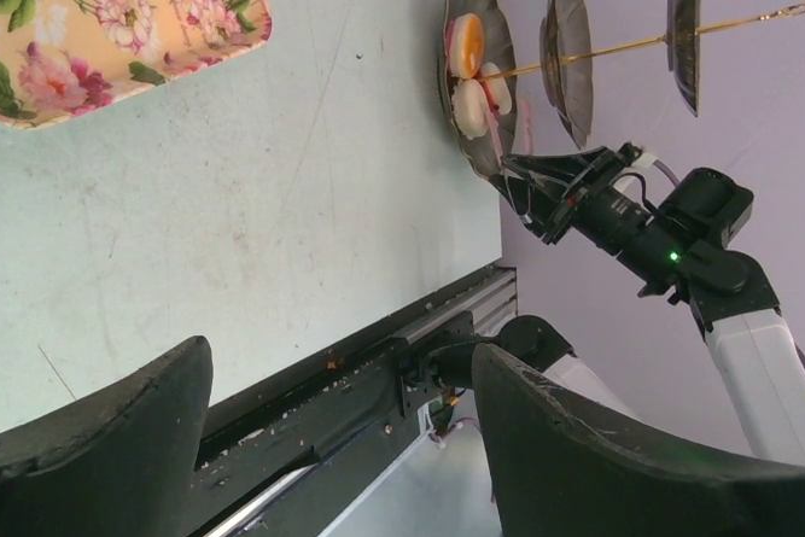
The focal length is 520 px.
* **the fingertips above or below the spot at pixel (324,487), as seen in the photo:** above
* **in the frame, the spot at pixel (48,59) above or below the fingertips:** above
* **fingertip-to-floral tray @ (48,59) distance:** 22.3cm
